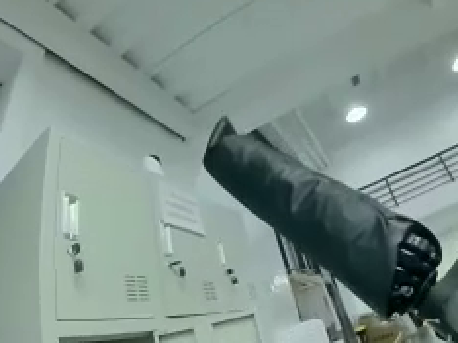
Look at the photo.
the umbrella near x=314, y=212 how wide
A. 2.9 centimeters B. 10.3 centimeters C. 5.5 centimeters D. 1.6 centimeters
C
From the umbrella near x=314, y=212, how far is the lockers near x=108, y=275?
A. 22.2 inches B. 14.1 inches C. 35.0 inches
A
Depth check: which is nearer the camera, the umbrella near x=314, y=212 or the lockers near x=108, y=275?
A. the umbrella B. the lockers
A
